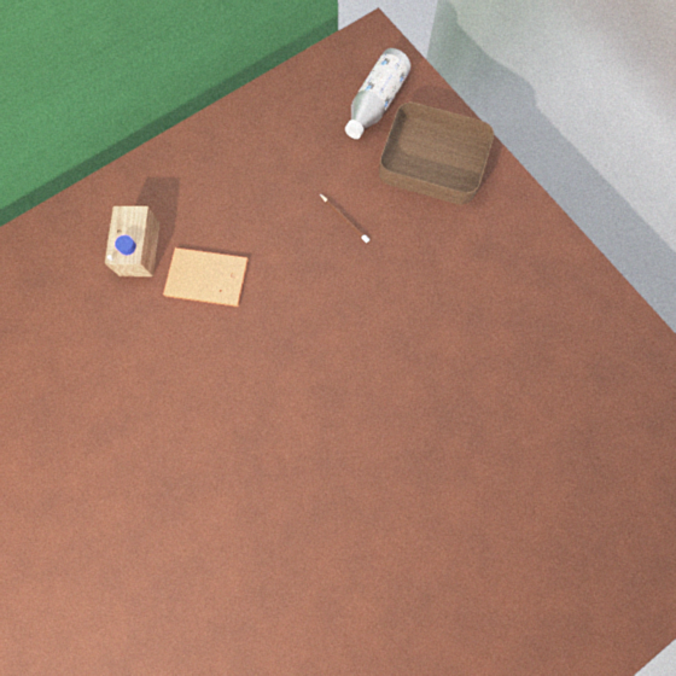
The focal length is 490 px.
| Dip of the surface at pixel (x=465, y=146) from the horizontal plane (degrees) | 0° |
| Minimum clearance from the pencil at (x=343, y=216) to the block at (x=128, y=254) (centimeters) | 29.4 centimeters |
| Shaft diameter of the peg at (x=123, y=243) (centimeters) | 3.0 centimeters |
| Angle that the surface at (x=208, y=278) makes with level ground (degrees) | 0° |
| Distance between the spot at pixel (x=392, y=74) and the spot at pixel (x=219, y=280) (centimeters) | 49.0 centimeters |
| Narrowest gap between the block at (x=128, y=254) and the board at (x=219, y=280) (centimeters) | 3.0 centimeters |
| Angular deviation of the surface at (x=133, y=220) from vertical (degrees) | 90° |
